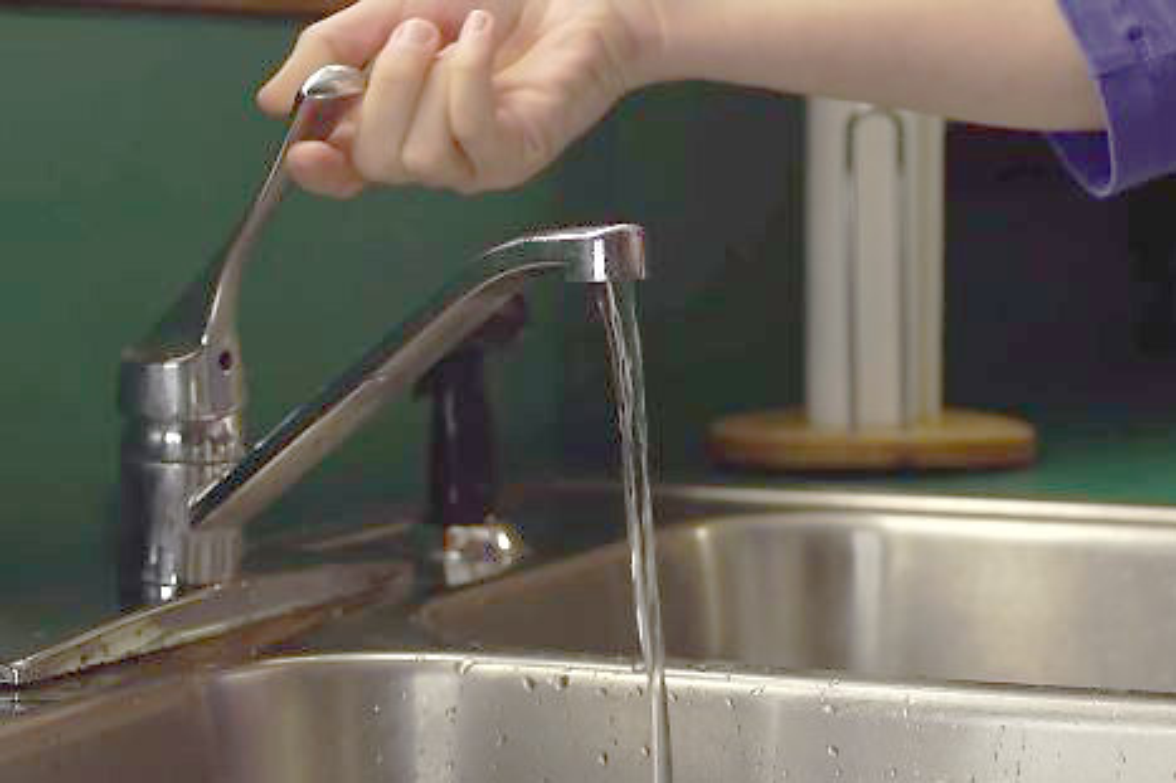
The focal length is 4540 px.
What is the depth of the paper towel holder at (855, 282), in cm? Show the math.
Edges: (864, 104), (864, 470)
Real size ≈ 18.4 cm
Size in the image = 470 - 104 = 366 px
Distance from the camera = focal length * real size / size in the image = 4540 * 18.4 / 366 = 228.2 cm
